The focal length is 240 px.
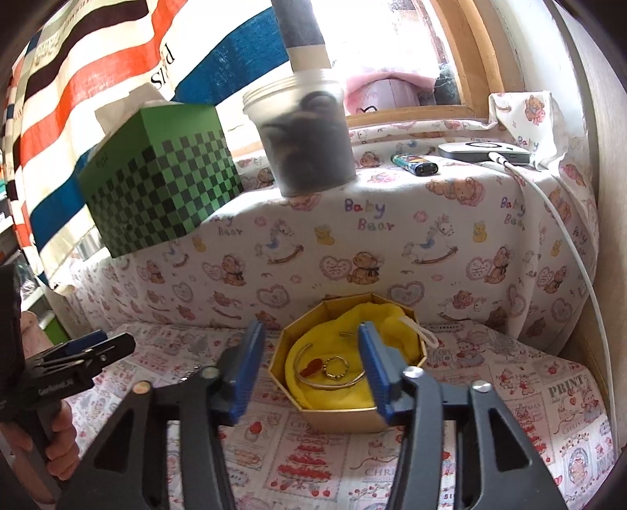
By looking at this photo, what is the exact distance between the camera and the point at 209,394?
0.219 ft

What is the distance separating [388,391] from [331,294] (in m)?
0.159

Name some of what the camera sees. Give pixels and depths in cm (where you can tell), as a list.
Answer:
- green checkered box (160, 188): 17.6 cm
- lighter (415, 163): 17.5 cm
- bangle (321, 386)
- cloth-covered ledge (431, 235): 16.7 cm
- charger (484, 151): 15.7 cm
- wooden wall (604, 195)

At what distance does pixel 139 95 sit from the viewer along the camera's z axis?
17.5 centimetres

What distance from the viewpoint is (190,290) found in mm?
271

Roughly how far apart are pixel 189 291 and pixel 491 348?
1.119ft

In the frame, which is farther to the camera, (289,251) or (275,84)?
(289,251)

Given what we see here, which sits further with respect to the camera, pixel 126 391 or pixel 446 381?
pixel 126 391

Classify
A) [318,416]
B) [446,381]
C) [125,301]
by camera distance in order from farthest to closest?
[125,301] → [446,381] → [318,416]

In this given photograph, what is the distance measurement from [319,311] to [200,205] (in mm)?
160

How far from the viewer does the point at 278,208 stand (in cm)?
19.2

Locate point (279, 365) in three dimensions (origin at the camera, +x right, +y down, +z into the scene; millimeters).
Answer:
(-27, 83, 184)

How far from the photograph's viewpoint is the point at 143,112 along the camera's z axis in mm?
138

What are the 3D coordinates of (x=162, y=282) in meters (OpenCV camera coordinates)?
(-0.201, 0.024, 0.276)

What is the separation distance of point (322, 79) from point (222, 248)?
0.179 metres

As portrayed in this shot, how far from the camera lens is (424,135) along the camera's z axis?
0.223 meters

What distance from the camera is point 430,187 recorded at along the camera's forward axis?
0.153 meters

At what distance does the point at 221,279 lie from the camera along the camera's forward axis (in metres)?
0.246
